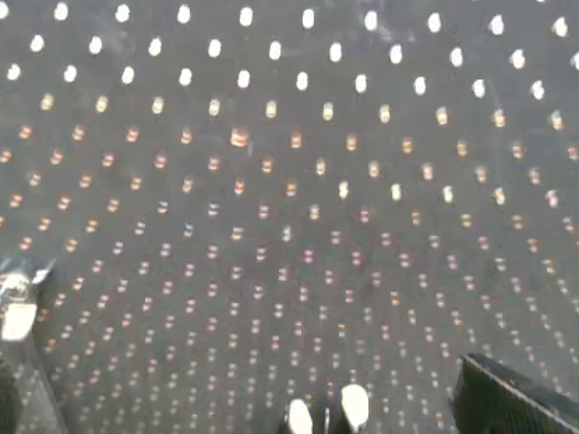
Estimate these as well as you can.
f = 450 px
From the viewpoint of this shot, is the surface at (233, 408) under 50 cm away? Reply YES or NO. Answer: YES
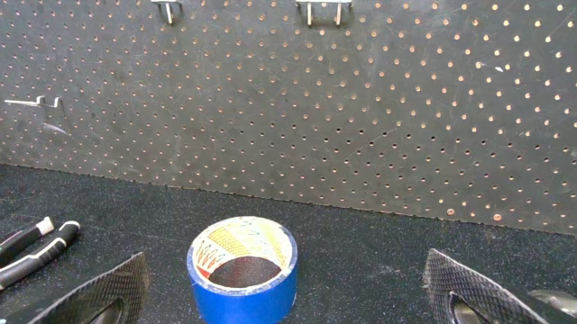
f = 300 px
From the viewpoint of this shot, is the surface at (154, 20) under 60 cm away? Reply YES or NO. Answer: YES
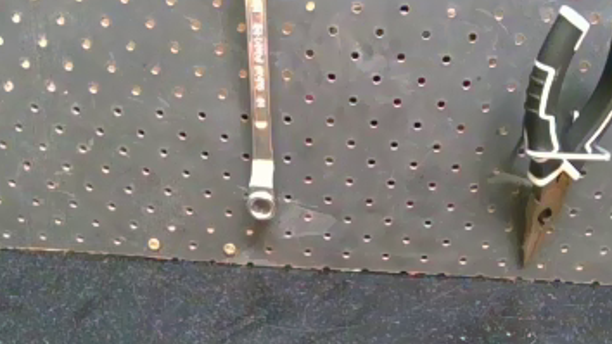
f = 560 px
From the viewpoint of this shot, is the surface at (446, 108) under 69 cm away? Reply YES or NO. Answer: YES
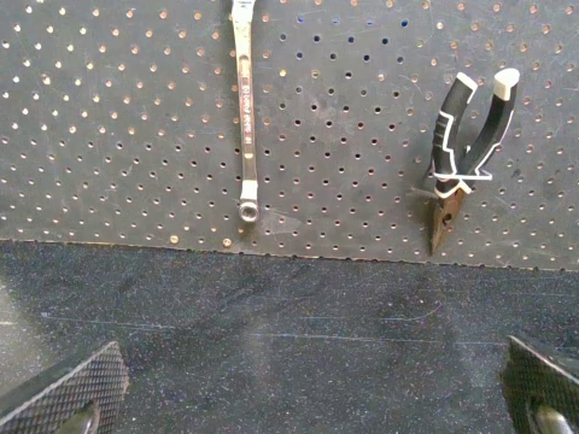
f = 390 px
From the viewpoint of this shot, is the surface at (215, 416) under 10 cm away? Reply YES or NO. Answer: NO
